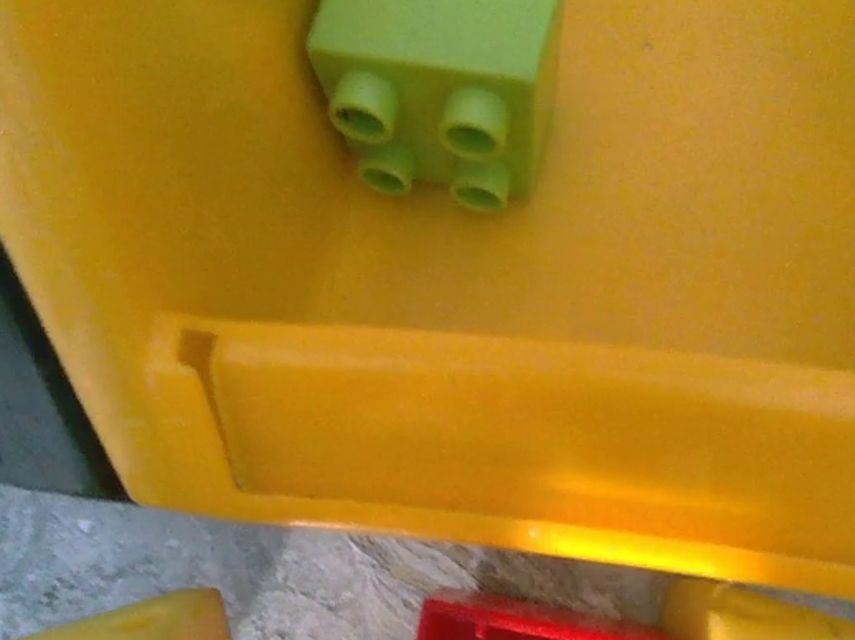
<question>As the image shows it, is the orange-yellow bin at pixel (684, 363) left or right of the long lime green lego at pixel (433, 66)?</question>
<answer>right</answer>
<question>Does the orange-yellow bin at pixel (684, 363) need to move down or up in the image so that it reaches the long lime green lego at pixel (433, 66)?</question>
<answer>up</answer>
